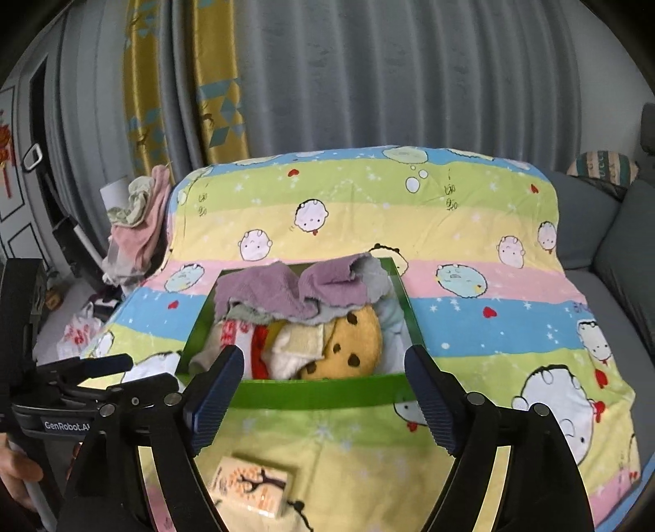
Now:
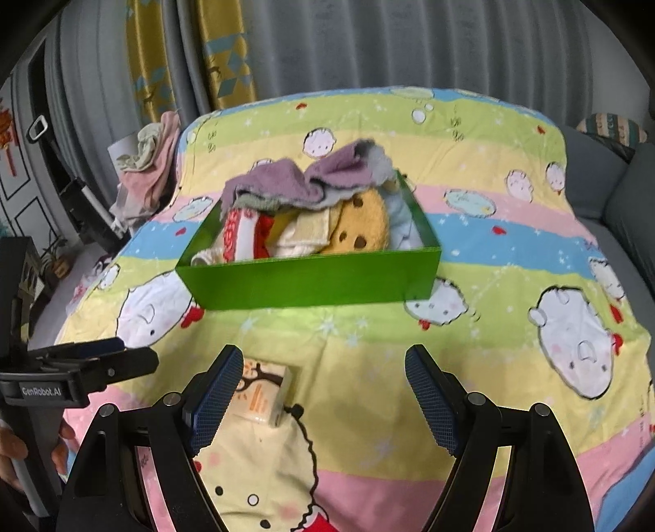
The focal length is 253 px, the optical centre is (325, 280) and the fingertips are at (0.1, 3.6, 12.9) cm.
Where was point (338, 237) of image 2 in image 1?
[332, 347]
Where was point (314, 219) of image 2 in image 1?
[309, 332]
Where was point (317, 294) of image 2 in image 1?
[313, 402]
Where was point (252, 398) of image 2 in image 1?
[260, 499]
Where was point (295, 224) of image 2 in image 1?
[289, 330]
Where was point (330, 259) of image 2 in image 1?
[324, 383]
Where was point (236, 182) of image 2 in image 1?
[230, 290]
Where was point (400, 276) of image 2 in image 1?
[390, 384]
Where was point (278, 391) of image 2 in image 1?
[283, 493]
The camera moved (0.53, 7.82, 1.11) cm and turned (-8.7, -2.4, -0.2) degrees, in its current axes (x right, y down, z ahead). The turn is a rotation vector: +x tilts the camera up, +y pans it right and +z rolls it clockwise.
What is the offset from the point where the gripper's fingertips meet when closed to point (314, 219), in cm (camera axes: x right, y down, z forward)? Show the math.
Same point in image 1: (309, 332)
Lens distortion: small
With the camera's turn undone = (309, 332) rotated by (8.7, 2.4, 0.2) degrees = (320, 293)
Shift in y = 293 − 219 = 74 px
Pixels from centre = 293 − 280 = 13 px
Depth = (focal length × move down − pixels from centre × move ahead) / shift = (253 × 7.82 − 13 × 1.11) / 74 = (1978.46 − 14.43) / 74 = 1964.03 / 74 = 26.5 cm
Right of the camera = (x − centre x) × depth / focal length = (314 − 325) × 26.5 / 253 = -1.2 cm
Down from the camera = (y − centre y) × depth / focal length = (219 − 280) × 26.5 / 253 = -6.4 cm
From the fingertips = (right, down, depth) − fingertips = (-1.2, -6.4, 26.5) − (0.1, 3.6, 12.9) = (-1.3, -10.0, 13.6) cm
Between the fingers? no
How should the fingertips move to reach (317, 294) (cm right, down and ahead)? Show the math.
Same point in image 1: (313, 402)
Lens distortion: too large to triangulate
Depth ≈ 25.3 cm
Right of the camera = (x − centre x) × depth / focal length = (317 − 325) × 25.3 / 253 = -0.8 cm
Down from the camera = (y − centre y) × depth / focal length = (294 − 280) × 25.3 / 253 = 1.4 cm
From the fingertips = (right, down, depth) − fingertips = (-0.8, 1.4, 25.3) − (0.1, 3.6, 12.9) = (-0.9, -2.2, 12.4) cm
Between the fingers? no
